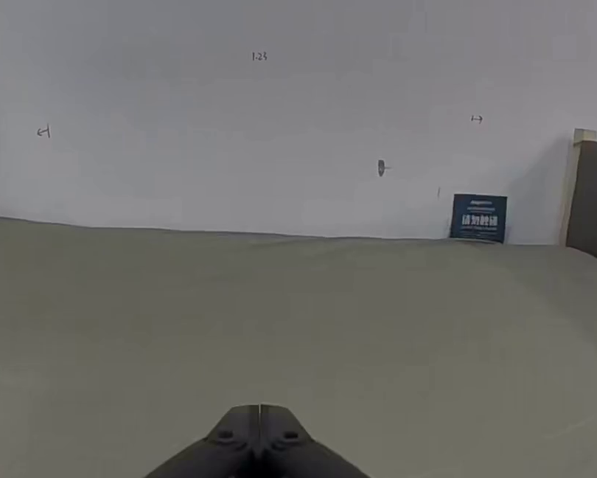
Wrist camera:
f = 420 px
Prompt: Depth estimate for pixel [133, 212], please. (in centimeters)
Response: Around 112.5cm.

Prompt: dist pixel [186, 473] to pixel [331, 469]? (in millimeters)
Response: Around 30mm.

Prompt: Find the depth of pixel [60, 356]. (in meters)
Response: Around 0.459m.

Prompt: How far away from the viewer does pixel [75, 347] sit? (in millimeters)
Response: Around 485mm.

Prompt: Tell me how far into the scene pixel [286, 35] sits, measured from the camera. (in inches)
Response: Around 39.6in.

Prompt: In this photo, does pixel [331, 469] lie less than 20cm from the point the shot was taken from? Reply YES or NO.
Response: YES.

